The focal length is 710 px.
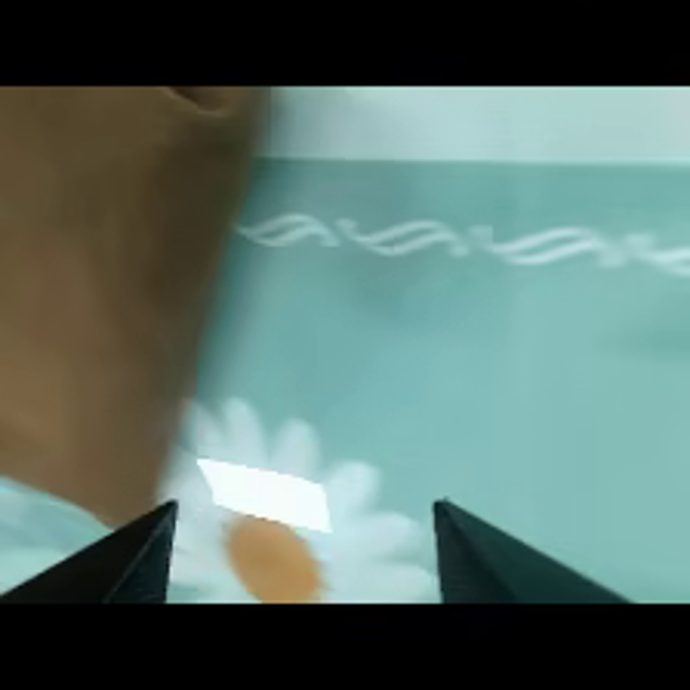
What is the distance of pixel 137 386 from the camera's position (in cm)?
27.4

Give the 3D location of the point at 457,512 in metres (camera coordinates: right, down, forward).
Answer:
(0.041, 0.034, 0.185)

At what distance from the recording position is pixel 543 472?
0.211 meters

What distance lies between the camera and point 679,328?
6.96 inches

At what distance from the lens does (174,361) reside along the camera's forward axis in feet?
0.856

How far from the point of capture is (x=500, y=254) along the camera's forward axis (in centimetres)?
19.3

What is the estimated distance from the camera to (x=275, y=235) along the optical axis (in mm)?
224

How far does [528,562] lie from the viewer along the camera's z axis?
151mm

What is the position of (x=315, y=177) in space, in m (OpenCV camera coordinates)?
(0.005, -0.061, 0.210)

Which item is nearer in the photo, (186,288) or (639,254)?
(639,254)

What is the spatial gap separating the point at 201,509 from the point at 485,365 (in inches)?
5.34

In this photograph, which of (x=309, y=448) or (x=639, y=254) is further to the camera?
(x=309, y=448)

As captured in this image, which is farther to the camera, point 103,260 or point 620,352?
point 103,260

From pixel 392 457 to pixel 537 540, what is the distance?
5.2 cm

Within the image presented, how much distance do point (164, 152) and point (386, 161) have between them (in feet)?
0.251

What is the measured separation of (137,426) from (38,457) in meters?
0.065

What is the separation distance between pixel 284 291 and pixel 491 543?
107 millimetres

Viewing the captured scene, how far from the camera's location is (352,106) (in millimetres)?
195

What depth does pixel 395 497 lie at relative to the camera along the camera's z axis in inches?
9.36

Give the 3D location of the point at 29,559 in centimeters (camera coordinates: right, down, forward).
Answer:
(-13.5, 8.8, 35.4)

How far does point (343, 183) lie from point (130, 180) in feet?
0.258
